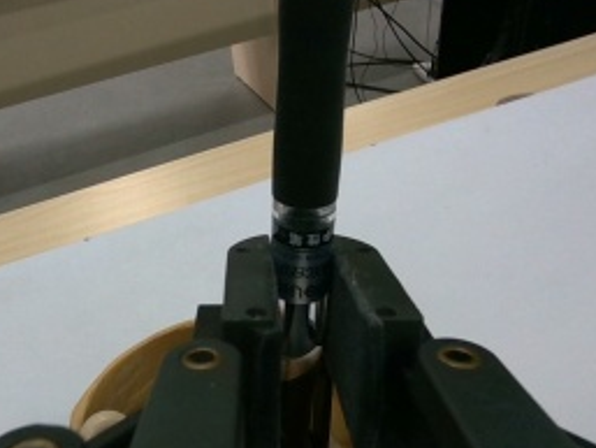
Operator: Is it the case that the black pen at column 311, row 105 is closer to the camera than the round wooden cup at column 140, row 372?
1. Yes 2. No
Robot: 1
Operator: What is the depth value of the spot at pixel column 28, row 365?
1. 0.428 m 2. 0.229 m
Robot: 2
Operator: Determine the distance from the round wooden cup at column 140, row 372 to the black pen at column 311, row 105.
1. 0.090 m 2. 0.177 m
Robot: 1
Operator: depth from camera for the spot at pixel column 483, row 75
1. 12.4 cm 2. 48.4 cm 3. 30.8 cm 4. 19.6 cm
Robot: 2
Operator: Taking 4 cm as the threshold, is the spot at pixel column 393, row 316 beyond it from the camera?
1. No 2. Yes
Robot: 2
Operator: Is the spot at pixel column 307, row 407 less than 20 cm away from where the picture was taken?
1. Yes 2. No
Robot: 1
